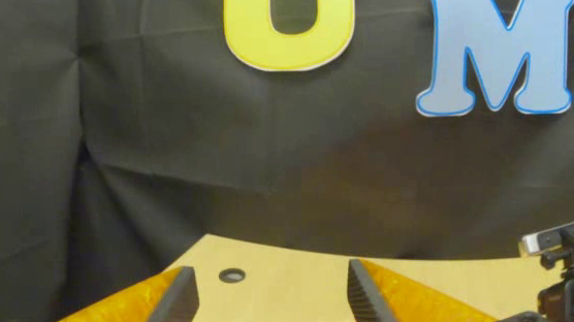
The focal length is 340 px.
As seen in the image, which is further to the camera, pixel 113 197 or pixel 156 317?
pixel 113 197

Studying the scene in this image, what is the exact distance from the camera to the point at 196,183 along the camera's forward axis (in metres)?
0.774

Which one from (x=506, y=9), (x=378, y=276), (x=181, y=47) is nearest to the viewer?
(x=378, y=276)

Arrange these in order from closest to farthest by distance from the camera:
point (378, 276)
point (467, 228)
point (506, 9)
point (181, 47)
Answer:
point (378, 276), point (506, 9), point (467, 228), point (181, 47)

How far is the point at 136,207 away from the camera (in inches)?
33.50

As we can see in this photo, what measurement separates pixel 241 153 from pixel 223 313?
1.282ft

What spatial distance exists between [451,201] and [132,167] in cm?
79.7

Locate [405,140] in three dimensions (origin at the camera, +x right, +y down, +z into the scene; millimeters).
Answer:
(237, -40, 624)

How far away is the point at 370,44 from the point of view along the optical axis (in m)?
0.603

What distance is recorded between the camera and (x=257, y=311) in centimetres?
52.0

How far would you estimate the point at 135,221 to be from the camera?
2.838 feet

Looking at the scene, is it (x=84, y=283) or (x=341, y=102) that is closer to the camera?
(x=341, y=102)

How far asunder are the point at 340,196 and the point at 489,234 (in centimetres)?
37.1

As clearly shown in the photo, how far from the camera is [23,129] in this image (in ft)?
2.238

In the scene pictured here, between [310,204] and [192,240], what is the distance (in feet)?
1.120

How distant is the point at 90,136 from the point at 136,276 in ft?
1.745

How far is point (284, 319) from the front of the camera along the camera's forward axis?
50.1cm

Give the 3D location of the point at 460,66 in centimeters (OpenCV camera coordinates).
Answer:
(34.5, -19.6, 55.1)

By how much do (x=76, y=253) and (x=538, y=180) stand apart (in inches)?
50.03

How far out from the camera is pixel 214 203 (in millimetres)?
772

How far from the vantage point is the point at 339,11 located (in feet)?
2.039

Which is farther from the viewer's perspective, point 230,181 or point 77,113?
point 77,113

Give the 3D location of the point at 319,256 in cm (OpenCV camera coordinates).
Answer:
(7.4, 24.6, 70.8)
